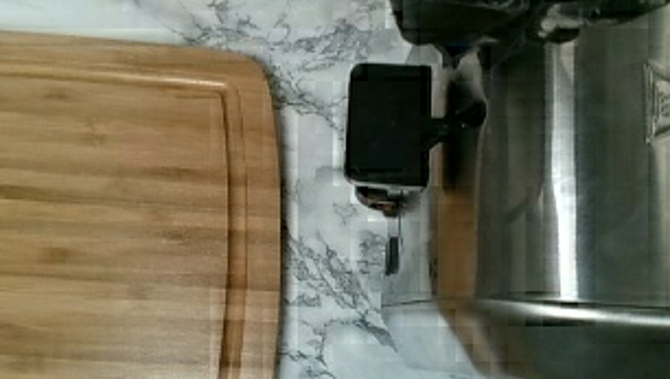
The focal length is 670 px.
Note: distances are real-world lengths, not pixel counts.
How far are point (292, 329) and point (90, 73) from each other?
166mm

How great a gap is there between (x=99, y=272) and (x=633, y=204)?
0.812ft

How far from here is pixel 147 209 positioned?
336 mm

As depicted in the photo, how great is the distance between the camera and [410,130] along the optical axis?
0.207 metres

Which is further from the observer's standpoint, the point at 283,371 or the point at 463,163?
the point at 283,371

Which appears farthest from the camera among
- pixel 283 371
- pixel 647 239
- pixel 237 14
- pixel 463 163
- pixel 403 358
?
pixel 237 14

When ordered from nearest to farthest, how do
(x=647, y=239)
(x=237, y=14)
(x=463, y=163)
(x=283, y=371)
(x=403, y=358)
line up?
(x=647, y=239) → (x=463, y=163) → (x=403, y=358) → (x=283, y=371) → (x=237, y=14)

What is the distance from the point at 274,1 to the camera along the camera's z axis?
0.379m

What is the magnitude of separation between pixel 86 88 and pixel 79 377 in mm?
141

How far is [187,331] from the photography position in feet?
1.070

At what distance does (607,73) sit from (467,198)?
53 millimetres

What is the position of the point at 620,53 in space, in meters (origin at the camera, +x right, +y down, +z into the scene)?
(0.078, -0.037, 0.183)

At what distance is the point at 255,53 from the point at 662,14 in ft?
0.765

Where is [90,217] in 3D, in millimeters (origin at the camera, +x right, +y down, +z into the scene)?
(-119, 14, 334)

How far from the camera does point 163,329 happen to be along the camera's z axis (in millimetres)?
326

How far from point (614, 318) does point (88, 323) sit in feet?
0.800

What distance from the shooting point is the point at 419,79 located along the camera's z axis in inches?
8.31

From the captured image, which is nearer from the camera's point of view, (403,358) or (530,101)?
(530,101)

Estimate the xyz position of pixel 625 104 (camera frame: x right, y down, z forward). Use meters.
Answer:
(0.079, -0.023, 0.182)

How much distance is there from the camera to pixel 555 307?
177 millimetres

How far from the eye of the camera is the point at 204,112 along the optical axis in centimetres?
34.7

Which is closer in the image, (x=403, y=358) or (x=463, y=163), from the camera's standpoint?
(x=463, y=163)

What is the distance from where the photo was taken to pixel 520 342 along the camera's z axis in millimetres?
185
